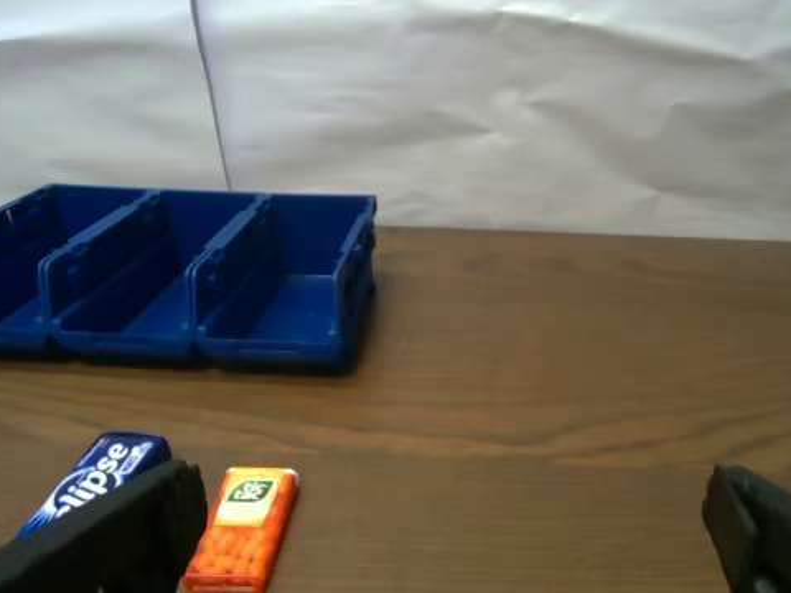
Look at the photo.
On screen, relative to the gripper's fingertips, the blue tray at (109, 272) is higher.
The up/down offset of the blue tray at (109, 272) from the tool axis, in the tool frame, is 99 mm down.
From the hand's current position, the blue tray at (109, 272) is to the left.
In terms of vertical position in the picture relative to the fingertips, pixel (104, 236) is further up.
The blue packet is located 262 mm from the end effector's fingertips.
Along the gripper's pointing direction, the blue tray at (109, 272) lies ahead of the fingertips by 289 mm.
